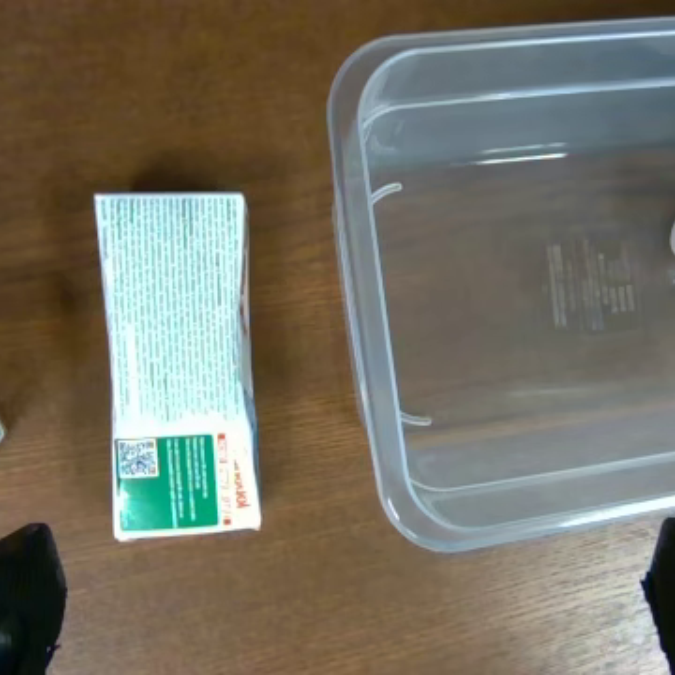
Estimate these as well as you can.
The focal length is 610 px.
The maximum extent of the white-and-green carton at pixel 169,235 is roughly twelve centimetres.
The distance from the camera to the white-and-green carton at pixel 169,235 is twenty-one centimetres.
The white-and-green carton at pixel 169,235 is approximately five centimetres in width.
